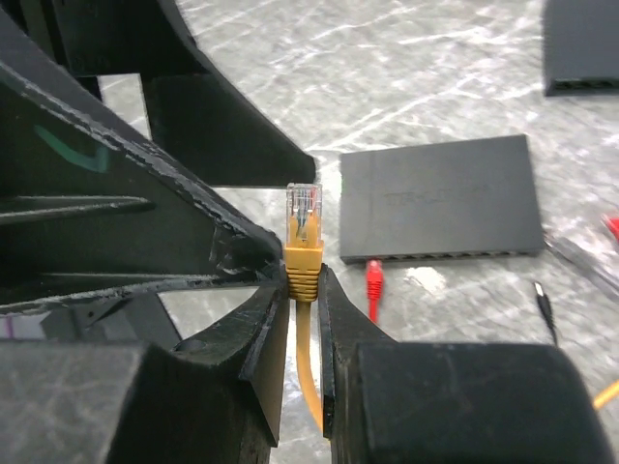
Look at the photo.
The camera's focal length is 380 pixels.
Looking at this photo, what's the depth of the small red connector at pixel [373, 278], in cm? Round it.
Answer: 32 centimetres
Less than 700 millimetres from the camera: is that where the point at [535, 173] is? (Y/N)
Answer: Y
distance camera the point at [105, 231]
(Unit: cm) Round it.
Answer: 9 centimetres
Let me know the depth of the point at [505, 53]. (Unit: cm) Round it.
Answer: 37 centimetres
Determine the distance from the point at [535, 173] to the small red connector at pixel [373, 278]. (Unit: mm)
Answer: 167 millimetres
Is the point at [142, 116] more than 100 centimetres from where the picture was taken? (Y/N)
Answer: N
